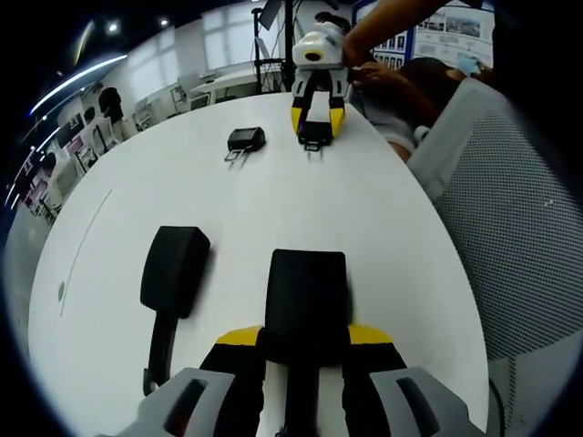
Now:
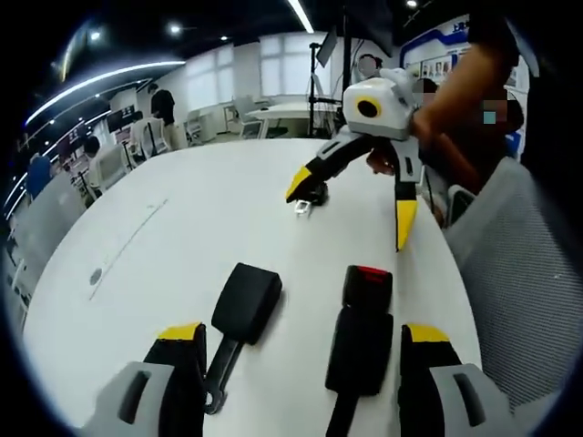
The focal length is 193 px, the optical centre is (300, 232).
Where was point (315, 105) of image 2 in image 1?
[261, 67]
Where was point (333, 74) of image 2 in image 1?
[279, 35]
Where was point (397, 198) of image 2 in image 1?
[330, 109]
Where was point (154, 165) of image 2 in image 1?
[103, 161]
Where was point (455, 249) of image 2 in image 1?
[420, 179]
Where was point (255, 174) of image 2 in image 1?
[192, 138]
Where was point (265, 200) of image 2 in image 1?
[199, 159]
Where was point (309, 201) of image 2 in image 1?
[242, 149]
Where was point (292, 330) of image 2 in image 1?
[227, 291]
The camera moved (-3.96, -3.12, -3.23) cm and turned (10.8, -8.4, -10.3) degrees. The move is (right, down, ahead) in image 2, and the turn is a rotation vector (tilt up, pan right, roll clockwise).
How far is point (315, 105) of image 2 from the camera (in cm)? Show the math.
Same point in image 1: (261, 67)
Lens distortion: too large to triangulate
Estimated depth ~ 145.7 cm
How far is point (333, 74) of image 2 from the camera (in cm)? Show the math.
Same point in image 1: (279, 35)
Lens distortion: too large to triangulate
Estimated depth ~ 260.2 cm
